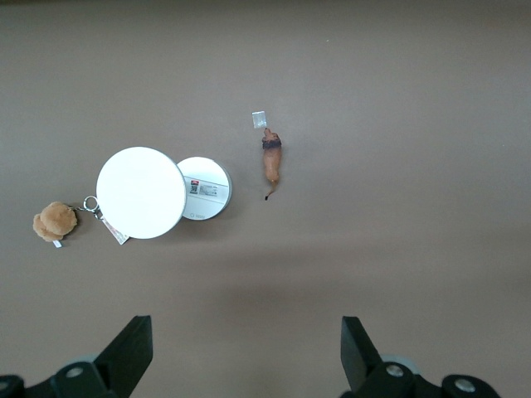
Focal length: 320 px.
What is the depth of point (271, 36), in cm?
59.9
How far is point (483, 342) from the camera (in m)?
0.635
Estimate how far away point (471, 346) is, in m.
0.636
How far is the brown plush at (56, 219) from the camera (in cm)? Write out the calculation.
Real size ≈ 7.6 cm
Opposite edges: (39, 235), (70, 208)
Size in the image = √((70 - 39)² + (235 - 208)²) = 41 px
Distance = focal length × real size / size in the image = 320 × 7.6 / 41 = 59.3 cm
